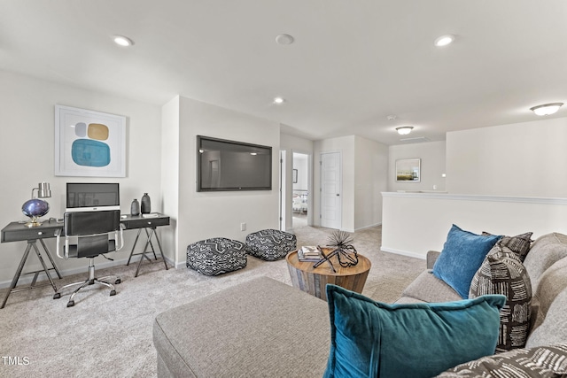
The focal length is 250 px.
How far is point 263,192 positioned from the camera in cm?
458

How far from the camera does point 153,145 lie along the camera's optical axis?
3.83 metres

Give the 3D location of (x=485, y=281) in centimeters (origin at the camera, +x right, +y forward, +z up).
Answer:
(87, 106, -40)

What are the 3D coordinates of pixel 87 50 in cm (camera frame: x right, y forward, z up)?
(-185, 232, 130)

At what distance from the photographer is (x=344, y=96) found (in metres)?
3.44

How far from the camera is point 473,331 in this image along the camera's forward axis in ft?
1.97

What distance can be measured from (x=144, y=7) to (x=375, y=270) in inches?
144

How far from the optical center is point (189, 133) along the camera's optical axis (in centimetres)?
355

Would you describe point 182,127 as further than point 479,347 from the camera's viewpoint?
Yes

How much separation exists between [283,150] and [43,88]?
415 cm

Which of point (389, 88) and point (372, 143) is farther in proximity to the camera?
point (372, 143)

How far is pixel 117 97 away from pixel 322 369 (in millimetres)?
4093

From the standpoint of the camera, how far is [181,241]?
347 centimetres

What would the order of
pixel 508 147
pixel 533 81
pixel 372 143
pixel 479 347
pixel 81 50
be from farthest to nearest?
pixel 372 143 → pixel 508 147 → pixel 533 81 → pixel 81 50 → pixel 479 347

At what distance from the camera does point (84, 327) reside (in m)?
2.00

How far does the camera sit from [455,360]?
0.55 m

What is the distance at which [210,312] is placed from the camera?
4.34 ft

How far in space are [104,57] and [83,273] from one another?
265 cm

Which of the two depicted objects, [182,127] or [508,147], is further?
[508,147]

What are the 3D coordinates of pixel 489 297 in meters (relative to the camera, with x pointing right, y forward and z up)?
(0.57, 0.67, -0.30)

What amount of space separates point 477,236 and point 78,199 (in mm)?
4192

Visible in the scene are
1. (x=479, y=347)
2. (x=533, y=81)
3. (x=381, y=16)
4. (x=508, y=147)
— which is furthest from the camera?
(x=508, y=147)

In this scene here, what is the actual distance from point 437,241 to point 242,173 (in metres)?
3.27
